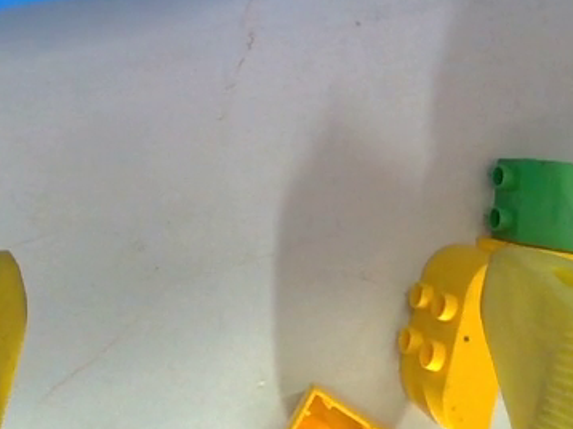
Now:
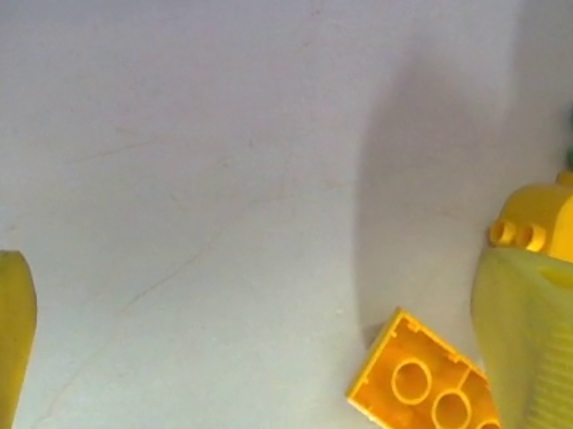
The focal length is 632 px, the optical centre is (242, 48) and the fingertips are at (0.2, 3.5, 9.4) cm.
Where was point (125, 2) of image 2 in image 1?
[35, 89]
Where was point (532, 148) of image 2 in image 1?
[450, 208]
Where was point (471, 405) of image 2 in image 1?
out of view
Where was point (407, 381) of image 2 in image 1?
out of view
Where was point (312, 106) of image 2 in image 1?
[229, 180]
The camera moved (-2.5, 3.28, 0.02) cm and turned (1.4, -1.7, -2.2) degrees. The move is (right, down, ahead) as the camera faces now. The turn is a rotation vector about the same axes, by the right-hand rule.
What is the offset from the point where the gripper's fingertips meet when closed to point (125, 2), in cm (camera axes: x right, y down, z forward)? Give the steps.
Same point in image 1: (35, 89)
Lens distortion: small
With the camera's turn undone = (35, 89) rotated by (-1.4, 1.7, 2.2) degrees = (54, 97)
Disparity in y = 97 − 2 = 95 px
Pixels from centre = 97 − 48 = 49 px
Depth = (focal length × move down − pixels from centre × move ahead) ÷ disparity = (632 × 3.28 − 49 × 0.02) ÷ 95 = (2072.96 − 0.98) ÷ 95 = 2071.98 ÷ 95 = 21.8 cm
Right of the camera = (x − centre x) × depth ÷ focal length = (125 − 242) × 21.8 ÷ 632 = -4.0 cm
Down from the camera = (y − centre y) × depth ÷ focal length = (2 − 48) × 21.8 ÷ 632 = -1.6 cm
Offset = (right, down, depth) − fingertips = (-4.0, -1.6, 21.8) − (0.2, 3.5, 9.4) = (-4.2, -5.1, 12.4) cm
Would the fingertips close on that exact spot? no
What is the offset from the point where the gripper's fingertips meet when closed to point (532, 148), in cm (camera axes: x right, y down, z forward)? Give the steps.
Same point in image 1: (450, 208)
Lens distortion: small
With the camera's turn undone = (450, 208) rotated by (-1.4, 1.7, 2.2) degrees = (466, 235)
Disparity in y = 235 − 148 = 87 px
Pixels from centre = 235 − 48 = 187 px
Depth = (focal length × move down − pixels from centre × move ahead) ÷ disparity = (632 × 3.28 − 187 × 0.02) ÷ 87 = (2072.96 − 3.74) ÷ 87 = 2069.22 ÷ 87 = 23.8 cm
Right of the camera = (x − centre x) × depth ÷ focal length = (532 − 242) × 23.8 ÷ 632 = 10.9 cm
Down from the camera = (y − centre y) × depth ÷ focal length = (148 − 48) × 23.8 ÷ 632 = 3.8 cm
Offset = (right, down, depth) − fingertips = (10.9, 3.8, 23.8) − (0.2, 3.5, 9.4) = (10.7, 0.3, 14.4) cm
Would the fingertips close on that exact spot? no
